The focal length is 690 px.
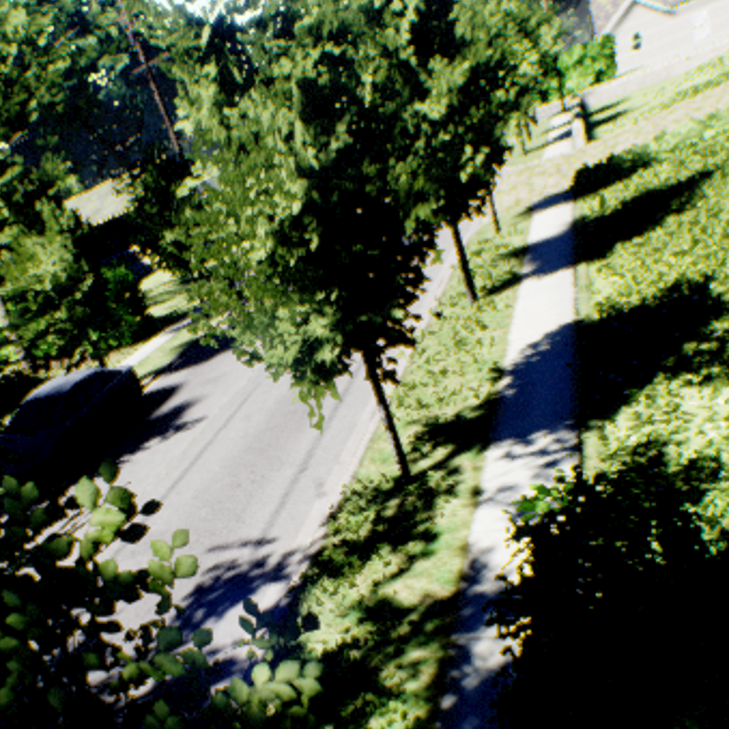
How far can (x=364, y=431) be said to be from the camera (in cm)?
1194

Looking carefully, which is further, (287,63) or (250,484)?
(250,484)

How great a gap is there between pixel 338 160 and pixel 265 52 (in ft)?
4.13

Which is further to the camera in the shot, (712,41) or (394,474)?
(712,41)

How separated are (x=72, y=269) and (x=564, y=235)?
524 inches

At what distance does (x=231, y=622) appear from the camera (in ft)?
25.3

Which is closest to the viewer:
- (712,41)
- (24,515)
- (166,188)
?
(24,515)

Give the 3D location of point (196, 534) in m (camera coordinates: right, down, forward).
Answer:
(-2.60, 2.64, 10.12)

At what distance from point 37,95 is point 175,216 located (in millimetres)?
5632

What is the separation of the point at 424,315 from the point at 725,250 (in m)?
6.24

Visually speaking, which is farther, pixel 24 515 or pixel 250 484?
pixel 250 484

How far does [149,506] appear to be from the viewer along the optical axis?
2.49m

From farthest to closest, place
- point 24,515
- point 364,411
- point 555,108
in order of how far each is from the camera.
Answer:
point 555,108
point 364,411
point 24,515

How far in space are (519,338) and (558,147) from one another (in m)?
26.3

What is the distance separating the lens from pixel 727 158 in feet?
64.9

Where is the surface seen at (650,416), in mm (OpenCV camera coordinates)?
(3477, 729, 9160)

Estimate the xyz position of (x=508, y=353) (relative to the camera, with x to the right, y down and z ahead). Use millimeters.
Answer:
(2473, -82, 12944)

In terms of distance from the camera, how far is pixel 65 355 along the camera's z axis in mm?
1668

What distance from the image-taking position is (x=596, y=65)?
213ft

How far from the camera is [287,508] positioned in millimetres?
10061

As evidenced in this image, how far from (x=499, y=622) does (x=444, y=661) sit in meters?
2.27

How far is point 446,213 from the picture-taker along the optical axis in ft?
49.6

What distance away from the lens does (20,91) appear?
80.7 ft
